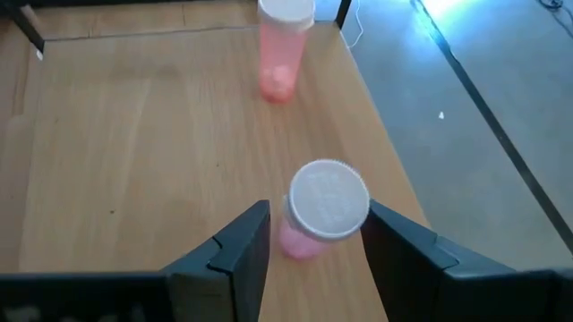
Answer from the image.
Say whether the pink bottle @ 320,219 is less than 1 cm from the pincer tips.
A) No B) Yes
A) No
